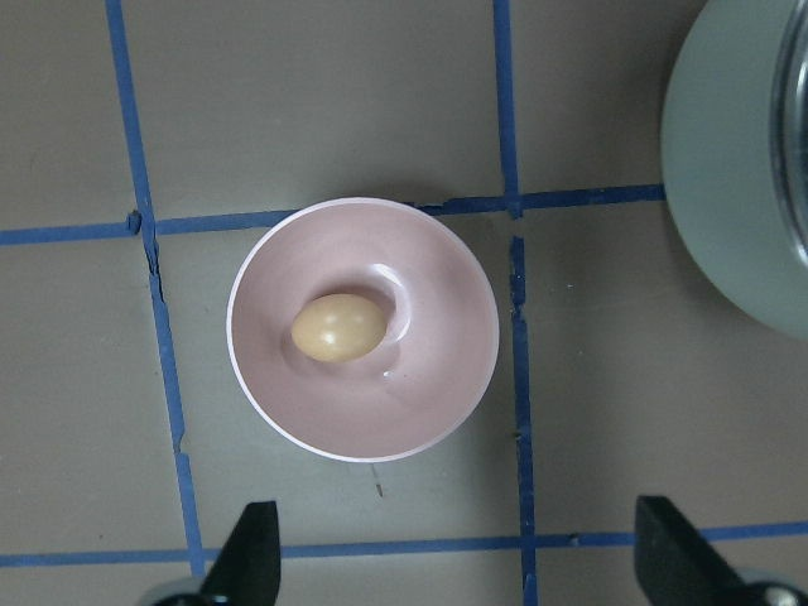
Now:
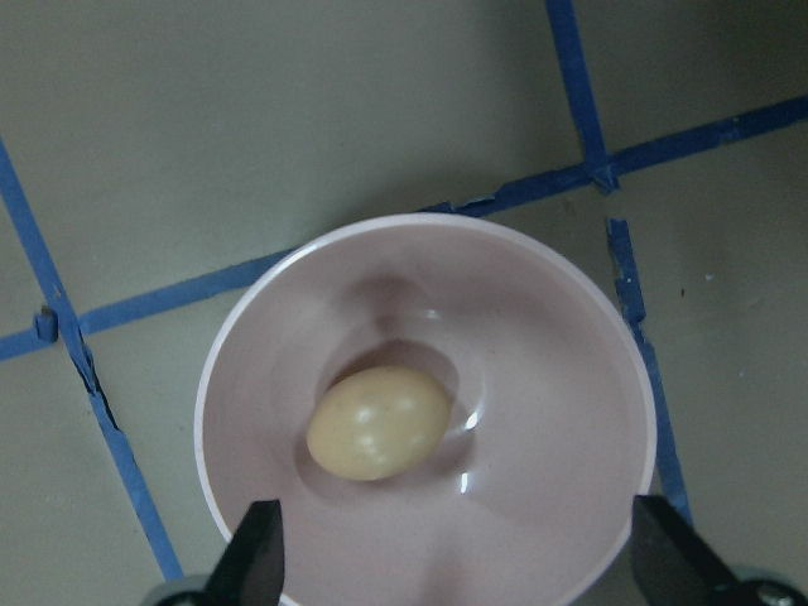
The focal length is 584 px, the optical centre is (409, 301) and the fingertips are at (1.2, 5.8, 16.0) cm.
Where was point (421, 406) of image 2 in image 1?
[367, 322]
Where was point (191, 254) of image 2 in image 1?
[240, 198]
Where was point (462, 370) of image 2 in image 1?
[399, 308]
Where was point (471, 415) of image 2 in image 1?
[397, 338]
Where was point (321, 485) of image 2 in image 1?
[293, 360]
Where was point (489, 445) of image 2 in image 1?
[404, 358]
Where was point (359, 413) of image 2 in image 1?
[328, 317]
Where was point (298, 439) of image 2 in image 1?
[285, 327]
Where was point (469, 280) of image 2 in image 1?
[414, 251]
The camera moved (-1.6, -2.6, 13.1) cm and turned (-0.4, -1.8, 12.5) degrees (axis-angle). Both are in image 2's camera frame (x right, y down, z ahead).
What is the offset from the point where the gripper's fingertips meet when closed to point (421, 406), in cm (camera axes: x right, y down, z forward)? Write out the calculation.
Same point in image 1: (367, 322)
Lens distortion: small
Without the rotation = (367, 322) rotated by (0.4, 1.8, -12.5) degrees = (390, 325)
Parallax in y = 325 - 406 = -81 px
Pixels from centre = 325 - 301 = 24 px
Depth = (focal length * move down - pixels from centre * move ahead) / parallax = (584 * (-2.6) - 24 * 13.1) / (-81) = (-1518.4 - 314.4) / (-81) = -1832.8 / (-81) = 22.6 cm
Right of the camera = (x - centre x) * depth / focal length = (421 - 409) * 22.6 / 584 = 0.5 cm
Down from the camera = (y - centre y) * depth / focal length = (406 - 301) * 22.6 / 584 = 4.1 cm
From the fingertips = (right, down, depth) - fingertips = (0.5, 4.1, 22.6) - (1.2, 5.8, 16.0) = (-0.7, -1.7, 6.6) cm
Between the fingers? no
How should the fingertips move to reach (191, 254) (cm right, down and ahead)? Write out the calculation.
Same point in image 1: (240, 198)
Lens distortion: small
Without the rotation = (240, 198) rotated by (0.4, 1.8, -12.5) degrees = (241, 232)
Parallax in x = 241 - 191 = 50 px
Pixels from centre = 241 - 409 = -168 px
Depth = (focal length * move right - pixels from centre * move ahead) / parallax = (584 * (-1.6) - (-168) * 13.1) / 50 = (-934.4 - (-2200.8)) / 50 = 1266.4 / 50 = 25.3 cm
Right of the camera = (x - centre x) * depth / focal length = (191 - 409) * 25.3 / 584 = -9.4 cm
Down from the camera = (y - centre y) * depth / focal length = (254 - 301) * 25.3 / 584 = -2.0 cm
From the fingertips = (right, down, depth) - fingertips = (-9.4, -2.0, 25.3) - (1.2, 5.8, 16.0) = (-10.6, -7.8, 9.3) cm
Between the fingers? no
